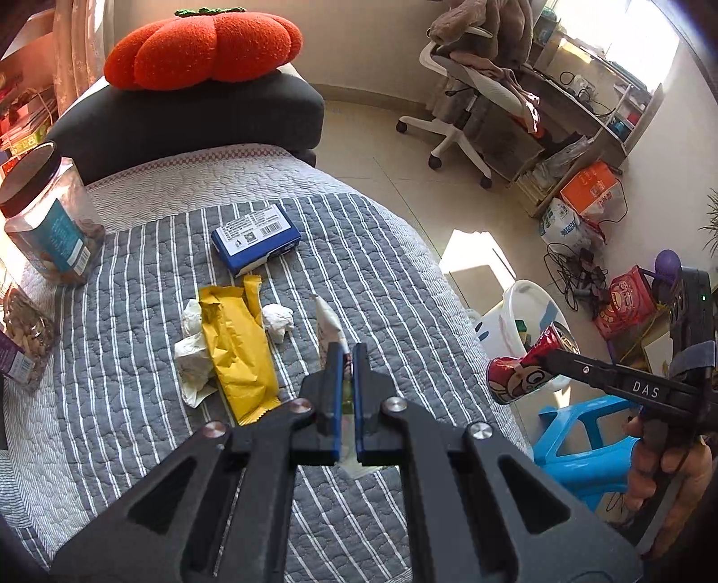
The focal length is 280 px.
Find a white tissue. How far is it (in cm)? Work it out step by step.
Position in the image: (278, 318)
Edge pixels: (275, 304), (282, 342)
Size in pixels = sqrt((282 - 275)**2 + (342 - 304)**2) = 39 px
Actual size ~ 3.8 cm
Distance from the camera = focal length * actual size / size in pixels = 280 * 3.8 / 39 = 27.3 cm
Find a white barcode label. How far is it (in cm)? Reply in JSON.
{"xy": [240, 233], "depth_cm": 29.2}
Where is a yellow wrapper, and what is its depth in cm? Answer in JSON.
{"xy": [235, 337], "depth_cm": 22.0}
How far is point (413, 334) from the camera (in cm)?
31.6
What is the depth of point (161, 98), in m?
0.29
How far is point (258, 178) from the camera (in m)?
0.38
